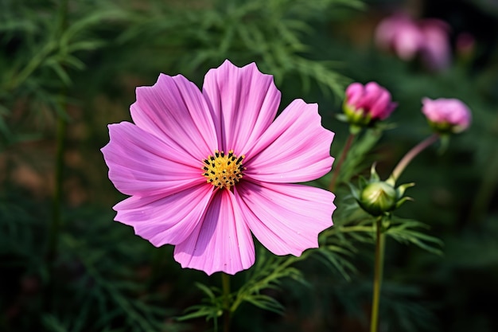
Query: Report the depth value at the veined petal at <147, 163>. Measure in cm.
Result: 30.1
Query: How long would a straight line from the flower disc florets at <223, 169> to the veined petal at <147, 163> be, in cm?
Result: 2.6
Query: Is the gap between the camera and the bud sepal at <379, 194> smaller than 40 centimeters?
Result: yes
Query: Compute the depth of the flower disc florets in camera coordinates. Measure in cm.
Result: 30.9
Query: What depth would a depth sensor at the camera report for the pink cosmos flower at <221, 169>, in cm?
Result: 30.8
Query: Say how far the pink cosmos flower at <221, 169> is from the bud sepal at <379, 194>. Measure in cm.
Result: 5.3
